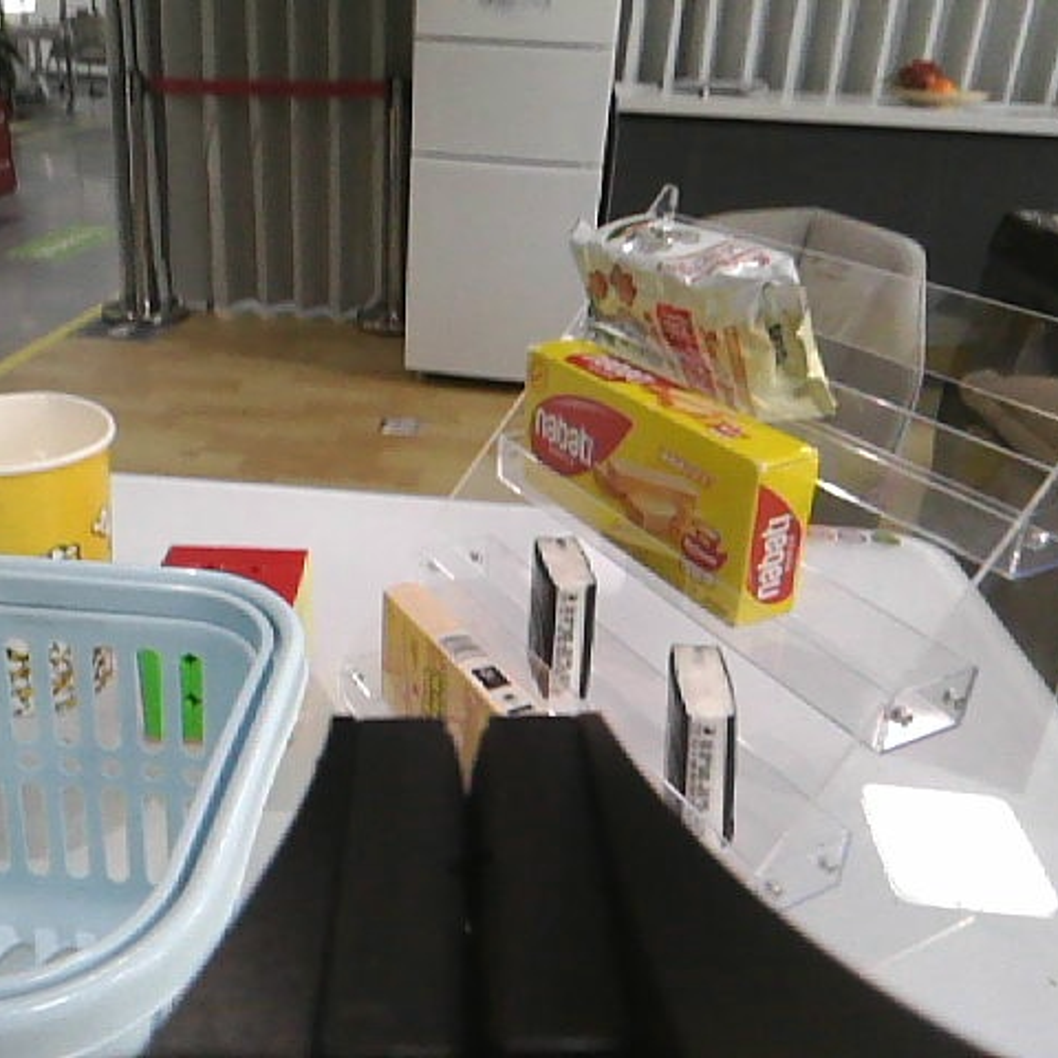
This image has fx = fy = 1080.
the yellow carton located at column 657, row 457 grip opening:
8.9 cm
